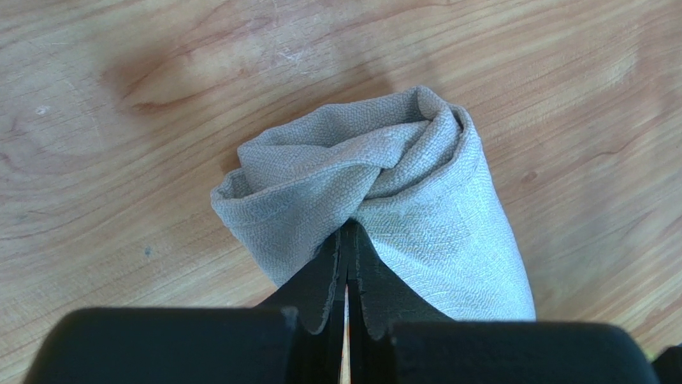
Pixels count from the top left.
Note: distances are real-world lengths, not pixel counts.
range pixel [132, 156] to pixel [282, 14]: 6.1 centimetres
pixel [132, 156] distance from lens: 12.2 centimetres
farther item, pixel [116, 161] vs pixel [657, 226]: pixel [657, 226]
